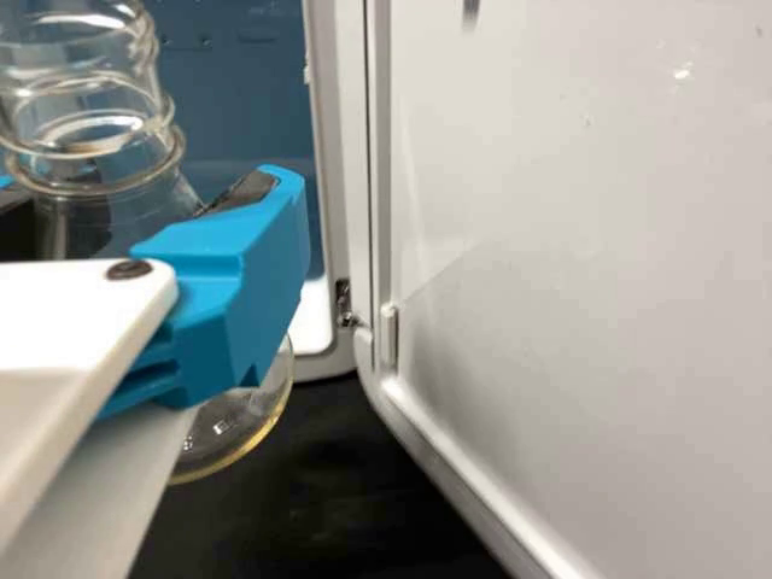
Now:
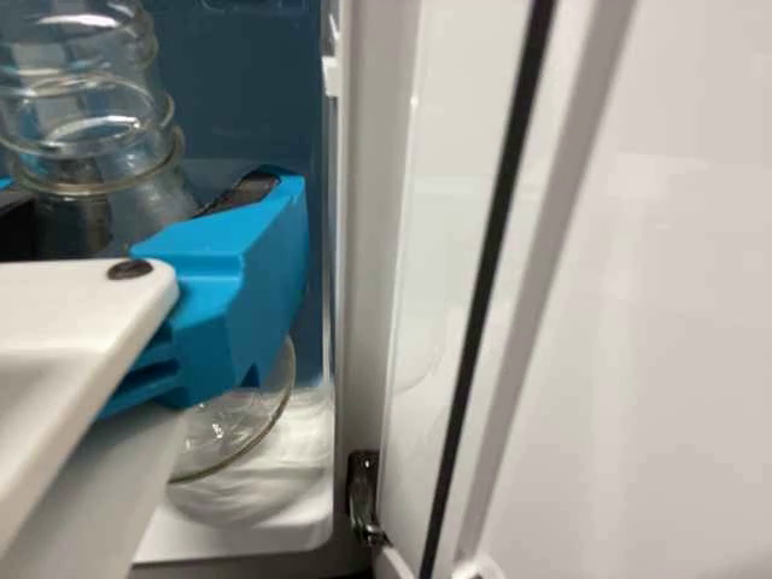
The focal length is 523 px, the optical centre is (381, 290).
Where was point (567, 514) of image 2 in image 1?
[411, 246]
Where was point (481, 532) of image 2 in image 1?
[390, 283]
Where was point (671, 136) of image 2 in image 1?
[406, 81]
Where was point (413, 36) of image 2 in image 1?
[337, 54]
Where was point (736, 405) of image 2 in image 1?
[433, 166]
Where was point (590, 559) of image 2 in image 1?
[419, 260]
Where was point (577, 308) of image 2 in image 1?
[398, 152]
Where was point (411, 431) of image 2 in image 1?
[359, 247]
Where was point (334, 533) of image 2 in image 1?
[332, 340]
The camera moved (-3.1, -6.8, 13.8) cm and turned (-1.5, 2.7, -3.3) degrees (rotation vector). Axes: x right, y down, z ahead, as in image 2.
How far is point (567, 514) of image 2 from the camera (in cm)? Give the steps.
Match in image 1: (411, 246)
Lens distortion: small
With the camera's turn undone = (411, 246) rotated by (1.5, -2.7, 3.3) degrees = (389, 233)
Parallax in y = 233 − 514 = -281 px
Pixels from centre = 233 − 290 = -57 px
Depth = (focal length × move down − pixels from centre × move ahead) / parallax = (523 × (-6.8) − (-57) × 13.8) / (-281) = (-3556.4 − (-786.6)) / (-281) = -2769.8 / (-281) = 9.9 cm
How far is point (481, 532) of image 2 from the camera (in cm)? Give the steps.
Match in image 1: (390, 283)
Lens distortion: small
With the camera's turn undone = (390, 283) rotated by (1.5, -2.7, 3.3) degrees = (366, 269)
Parallax in y = 269 − 532 = -263 px
Pixels from centre = 269 − 290 = -21 px
Depth = (focal length × move down − pixels from centre × move ahead) / parallax = (523 × (-6.8) − (-21) × 13.8) / (-263) = (-3556.4 − (-289.8)) / (-263) = -3266.6 / (-263) = 12.4 cm
